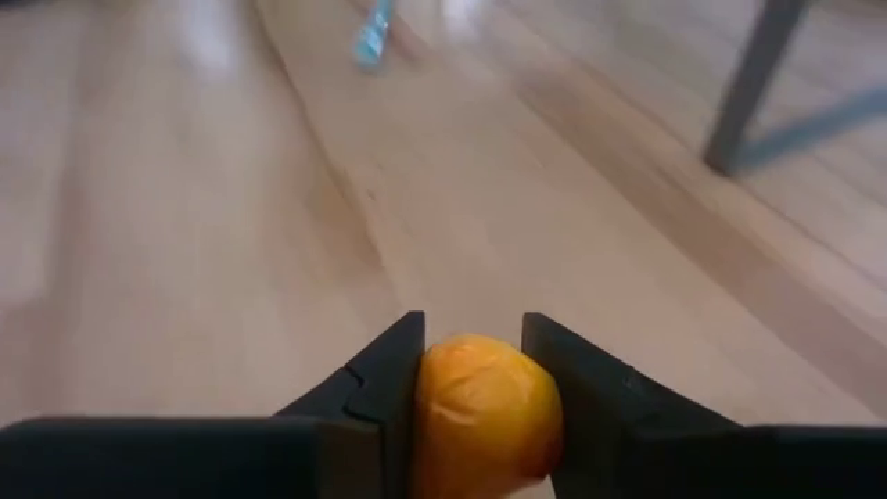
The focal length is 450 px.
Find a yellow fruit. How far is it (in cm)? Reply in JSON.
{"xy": [488, 401], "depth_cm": 7.5}
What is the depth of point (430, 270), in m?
0.185
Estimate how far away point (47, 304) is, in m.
0.192
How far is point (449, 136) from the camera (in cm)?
24.0
